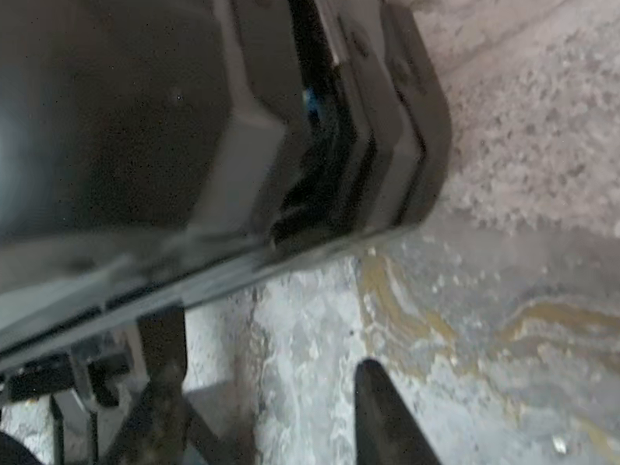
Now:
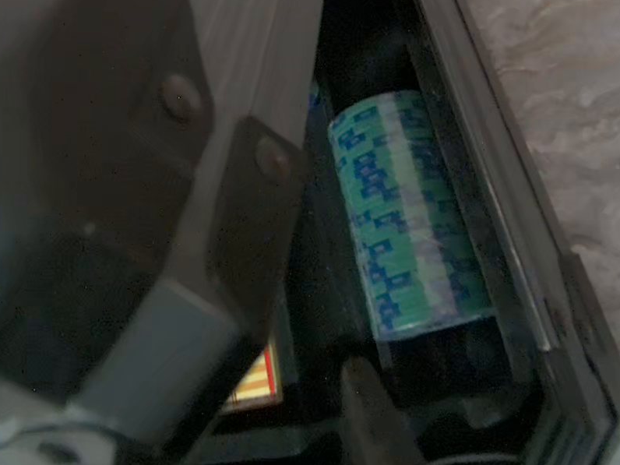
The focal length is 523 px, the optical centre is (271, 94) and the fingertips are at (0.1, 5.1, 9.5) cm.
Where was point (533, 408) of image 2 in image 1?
[344, 152]
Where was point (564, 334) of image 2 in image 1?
[363, 55]
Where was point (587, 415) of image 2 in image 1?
[383, 138]
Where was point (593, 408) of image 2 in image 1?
[391, 133]
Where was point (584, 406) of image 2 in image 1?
[377, 127]
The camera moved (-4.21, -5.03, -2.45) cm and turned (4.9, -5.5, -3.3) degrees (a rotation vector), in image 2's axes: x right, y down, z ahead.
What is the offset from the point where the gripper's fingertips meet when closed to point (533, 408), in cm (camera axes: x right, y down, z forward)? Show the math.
Match in image 1: (344, 152)
Lens distortion: small, but non-square pixels can throw off triangulation
Depth by eye ≈ 12.6 cm
Right of the camera ≈ 6.4 cm
Down from the camera ≈ 7.1 cm
Offset = (right, down, depth) - fingertips = (6.4, 7.1, 12.6) - (0.1, 5.1, 9.5) = (6.3, 2.0, 3.1) cm
Between the fingers? no
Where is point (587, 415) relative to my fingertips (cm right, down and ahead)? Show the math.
Match in image 1: (383, 138)
Lens distortion: small, but non-square pixels can throw off triangulation
Depth by eye ≈ 11.6 cm
Right of the camera ≈ 7.1 cm
Down from the camera ≈ 6.7 cm
Offset = (right, down, depth) - fingertips = (7.1, 6.7, 11.6) - (0.1, 5.1, 9.5) = (7.0, 1.6, 2.1) cm
Between the fingers? no
